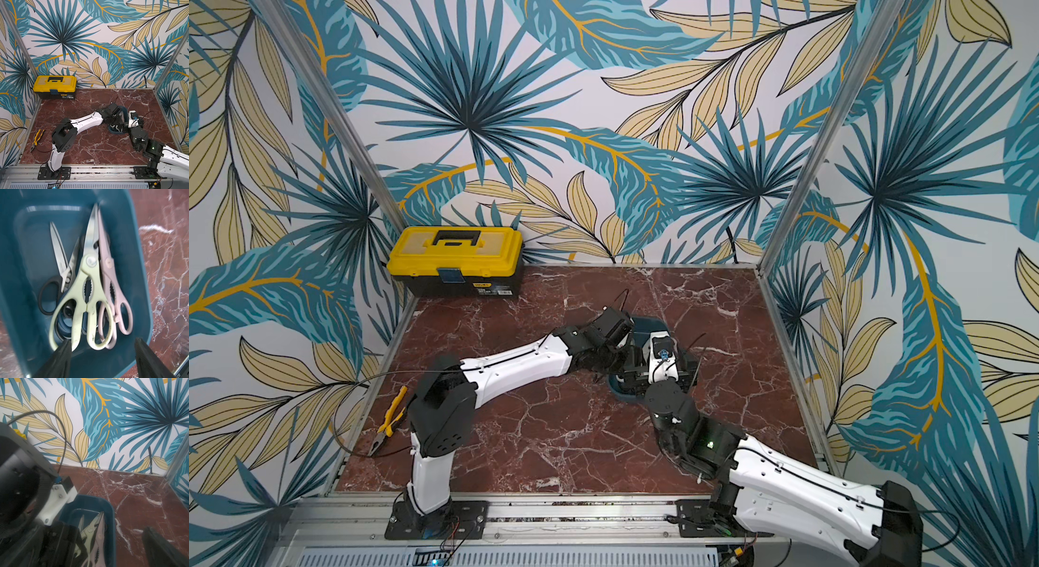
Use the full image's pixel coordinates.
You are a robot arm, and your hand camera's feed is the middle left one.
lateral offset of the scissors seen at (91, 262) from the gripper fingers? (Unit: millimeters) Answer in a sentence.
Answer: The lateral offset of the scissors seen at (91, 262) from the gripper fingertips is 17mm to the left.
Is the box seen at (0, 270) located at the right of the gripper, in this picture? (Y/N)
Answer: N
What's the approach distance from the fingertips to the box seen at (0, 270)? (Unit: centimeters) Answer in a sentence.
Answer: The approach-axis offset between the TCP and the box seen at (0, 270) is 2.9cm.
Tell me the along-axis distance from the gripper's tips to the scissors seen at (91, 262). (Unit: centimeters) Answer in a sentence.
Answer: The gripper's remaining advance to be level with the scissors seen at (91, 262) is 8.3cm.
